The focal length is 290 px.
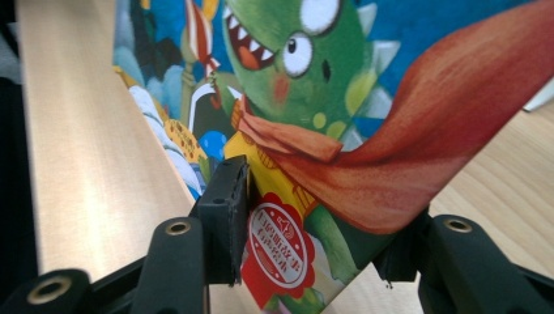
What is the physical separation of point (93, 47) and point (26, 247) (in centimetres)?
15.8

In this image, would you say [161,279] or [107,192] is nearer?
[161,279]

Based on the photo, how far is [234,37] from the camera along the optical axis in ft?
0.28

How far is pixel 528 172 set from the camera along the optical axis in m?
0.18

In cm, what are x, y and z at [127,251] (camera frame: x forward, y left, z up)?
(13.8, 7.3, -4.6)

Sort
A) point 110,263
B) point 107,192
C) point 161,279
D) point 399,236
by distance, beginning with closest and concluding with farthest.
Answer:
point 161,279 → point 399,236 → point 110,263 → point 107,192

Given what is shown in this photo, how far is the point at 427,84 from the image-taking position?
0.05 meters

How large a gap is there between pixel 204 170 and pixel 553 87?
0.29 m

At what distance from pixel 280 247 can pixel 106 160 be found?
0.13 metres

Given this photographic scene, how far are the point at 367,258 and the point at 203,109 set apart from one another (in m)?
0.08

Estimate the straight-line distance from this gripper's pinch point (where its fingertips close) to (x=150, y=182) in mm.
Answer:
94

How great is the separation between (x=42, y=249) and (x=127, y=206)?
4.1 centimetres

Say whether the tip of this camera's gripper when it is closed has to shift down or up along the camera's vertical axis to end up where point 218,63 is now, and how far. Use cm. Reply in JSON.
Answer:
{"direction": "up", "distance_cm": 3.7}

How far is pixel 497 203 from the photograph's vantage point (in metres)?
0.17

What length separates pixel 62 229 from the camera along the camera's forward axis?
0.14m

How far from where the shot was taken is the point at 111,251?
137 millimetres

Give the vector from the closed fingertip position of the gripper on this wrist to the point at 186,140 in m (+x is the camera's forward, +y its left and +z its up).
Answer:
(0.019, 0.051, 0.014)

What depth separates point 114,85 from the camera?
207 mm

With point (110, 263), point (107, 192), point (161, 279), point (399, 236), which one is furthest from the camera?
point (107, 192)

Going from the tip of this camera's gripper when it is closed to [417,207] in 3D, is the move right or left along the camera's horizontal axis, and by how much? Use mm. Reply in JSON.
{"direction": "right", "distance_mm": 21}

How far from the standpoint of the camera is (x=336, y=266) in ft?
0.25

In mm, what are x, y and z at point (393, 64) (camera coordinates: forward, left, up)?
(55, -23, 18)

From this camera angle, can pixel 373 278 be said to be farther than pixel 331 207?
Yes

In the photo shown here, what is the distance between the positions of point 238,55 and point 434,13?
0.178 ft

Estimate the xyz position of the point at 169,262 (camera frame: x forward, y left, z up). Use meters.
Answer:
(0.055, 0.021, -0.021)

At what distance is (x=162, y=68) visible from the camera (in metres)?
0.13

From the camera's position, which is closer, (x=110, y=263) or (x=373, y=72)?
(x=373, y=72)
